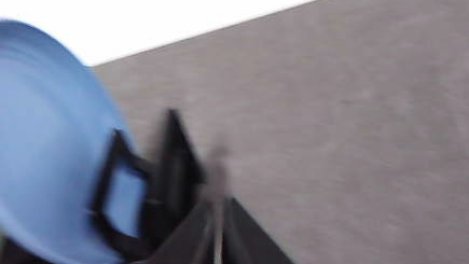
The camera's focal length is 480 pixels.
<question>how far in front of the tool tip is the blue plate at (x=35, y=153), along the approach</question>
<answer>~0.218 meters</answer>
<question>If you want to line up with the blue plate at (x=35, y=153), is it a left or a right move?</question>
<answer>Left</answer>
